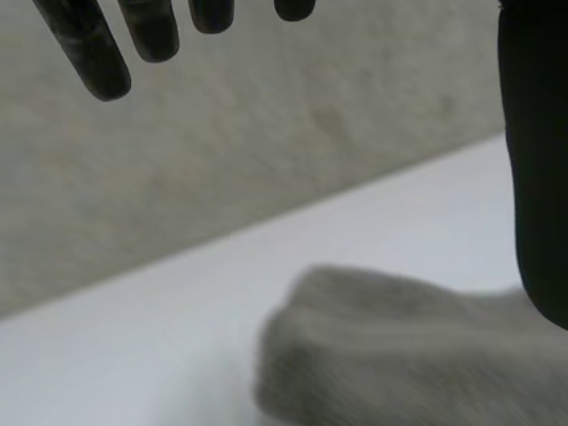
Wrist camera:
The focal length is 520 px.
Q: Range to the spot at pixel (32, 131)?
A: Roughly 62 centimeters.
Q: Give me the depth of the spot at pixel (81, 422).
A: Roughly 44 centimeters.
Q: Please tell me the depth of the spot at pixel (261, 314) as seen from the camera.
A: Roughly 52 centimeters.
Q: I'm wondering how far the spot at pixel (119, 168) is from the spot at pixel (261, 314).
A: Roughly 27 centimeters.
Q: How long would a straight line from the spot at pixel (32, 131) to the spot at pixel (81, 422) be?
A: Roughly 34 centimeters.
